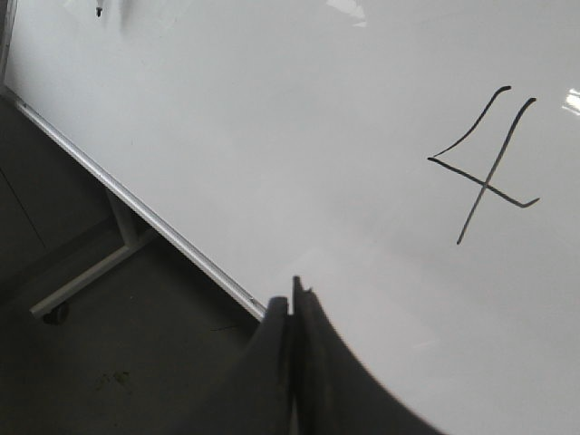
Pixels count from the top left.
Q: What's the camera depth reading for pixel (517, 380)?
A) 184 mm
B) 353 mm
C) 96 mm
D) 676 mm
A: B)
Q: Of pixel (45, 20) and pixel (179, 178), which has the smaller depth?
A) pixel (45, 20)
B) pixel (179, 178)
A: B)
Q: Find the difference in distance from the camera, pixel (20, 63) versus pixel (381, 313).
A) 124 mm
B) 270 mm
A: B)
